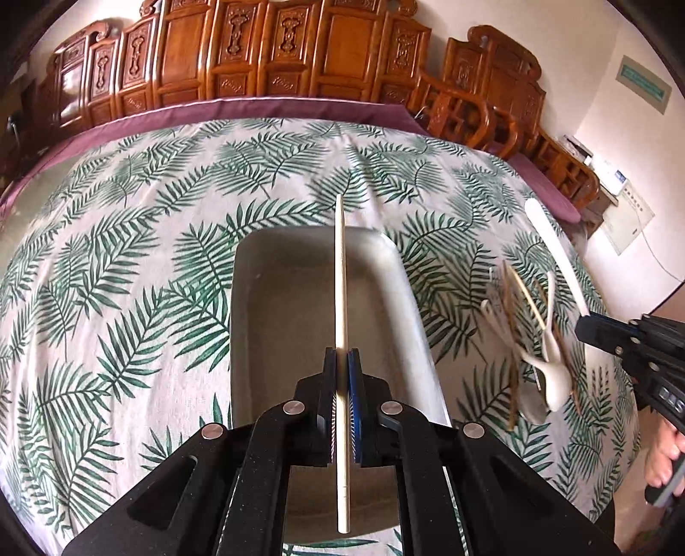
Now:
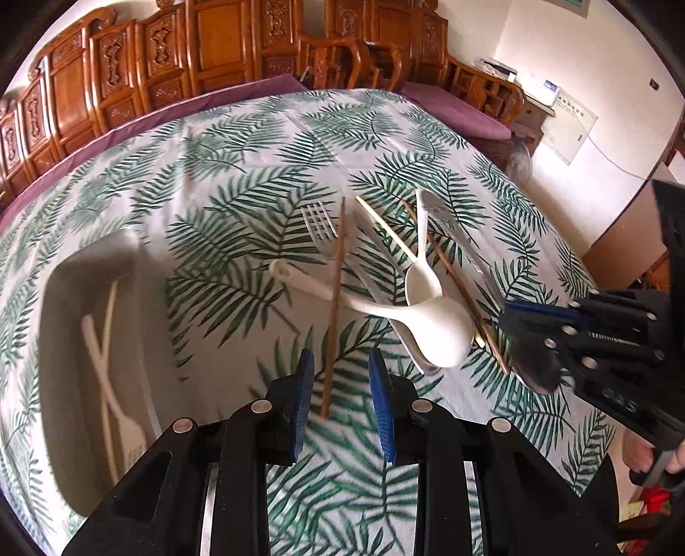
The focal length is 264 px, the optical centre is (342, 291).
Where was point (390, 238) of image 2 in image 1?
[530, 306]
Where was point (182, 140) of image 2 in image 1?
[348, 147]
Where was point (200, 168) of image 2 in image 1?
[381, 188]
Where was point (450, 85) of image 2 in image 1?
[535, 156]
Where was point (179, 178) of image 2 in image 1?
[362, 189]
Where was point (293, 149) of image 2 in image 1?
[457, 202]
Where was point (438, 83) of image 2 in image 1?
[525, 151]
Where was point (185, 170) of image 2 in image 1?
[366, 182]
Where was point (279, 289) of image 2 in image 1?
[473, 327]
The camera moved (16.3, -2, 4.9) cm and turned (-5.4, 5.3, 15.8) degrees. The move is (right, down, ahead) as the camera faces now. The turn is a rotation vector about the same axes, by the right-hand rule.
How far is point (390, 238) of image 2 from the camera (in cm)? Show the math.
In image 1: (530, 306)
Lens distortion: too large to triangulate
Depth by eye ≈ 24.7 cm
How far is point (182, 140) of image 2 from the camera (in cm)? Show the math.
In image 1: (348, 147)
Lens distortion: too large to triangulate
Depth by eye ≈ 31.7 cm
